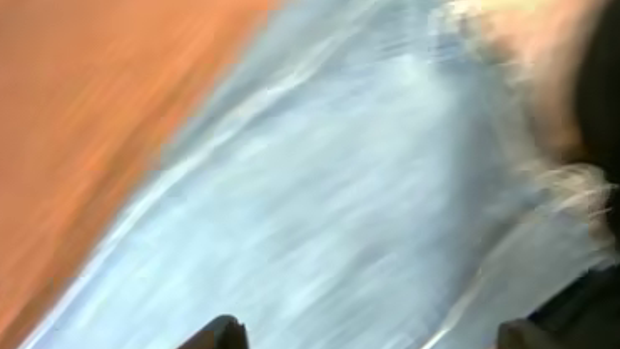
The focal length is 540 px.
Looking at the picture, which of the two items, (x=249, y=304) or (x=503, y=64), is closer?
(x=503, y=64)

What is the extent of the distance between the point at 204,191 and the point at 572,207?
0.164 m

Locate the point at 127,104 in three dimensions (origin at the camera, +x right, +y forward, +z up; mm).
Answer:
(-87, 270, 34)

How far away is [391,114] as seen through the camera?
0.214 m

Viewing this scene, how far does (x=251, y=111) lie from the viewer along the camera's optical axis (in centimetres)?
24.2

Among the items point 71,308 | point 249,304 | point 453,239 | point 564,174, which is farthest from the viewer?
point 71,308

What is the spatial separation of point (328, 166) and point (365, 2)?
0.229 feet

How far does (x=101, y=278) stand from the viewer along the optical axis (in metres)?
0.312

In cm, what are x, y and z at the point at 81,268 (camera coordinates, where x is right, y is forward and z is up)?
(-12.5, 31.7, -5.1)

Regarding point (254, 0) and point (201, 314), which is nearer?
point (254, 0)

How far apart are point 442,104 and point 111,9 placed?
0.161 metres

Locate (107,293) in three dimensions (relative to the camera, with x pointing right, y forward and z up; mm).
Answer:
(-109, 313, -65)

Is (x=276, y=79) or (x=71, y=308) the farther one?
(x=71, y=308)

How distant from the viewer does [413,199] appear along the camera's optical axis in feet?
0.722

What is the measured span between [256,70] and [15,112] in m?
0.150

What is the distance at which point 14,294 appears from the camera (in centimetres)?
34.8

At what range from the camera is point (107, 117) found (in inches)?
10.95

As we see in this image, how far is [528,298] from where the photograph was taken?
201 millimetres

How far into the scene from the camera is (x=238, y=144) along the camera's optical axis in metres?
0.250

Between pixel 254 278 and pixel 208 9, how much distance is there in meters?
0.126

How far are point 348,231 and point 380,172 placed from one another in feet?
0.103

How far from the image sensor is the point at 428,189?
21.6cm

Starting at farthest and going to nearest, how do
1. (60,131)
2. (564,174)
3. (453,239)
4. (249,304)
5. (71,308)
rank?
(71,308) > (60,131) > (249,304) > (453,239) > (564,174)
